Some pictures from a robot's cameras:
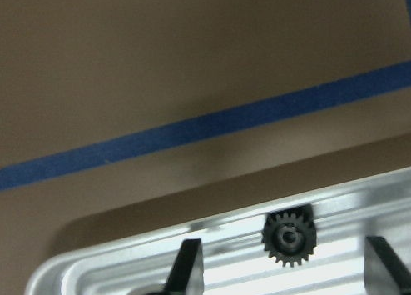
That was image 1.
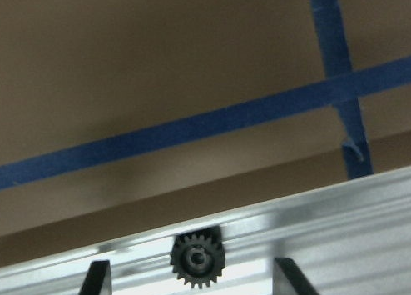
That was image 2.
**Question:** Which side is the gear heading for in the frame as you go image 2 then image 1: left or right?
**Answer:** Right.

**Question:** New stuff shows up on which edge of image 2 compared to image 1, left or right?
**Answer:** Right.

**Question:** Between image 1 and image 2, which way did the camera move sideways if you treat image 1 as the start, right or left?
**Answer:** Right.

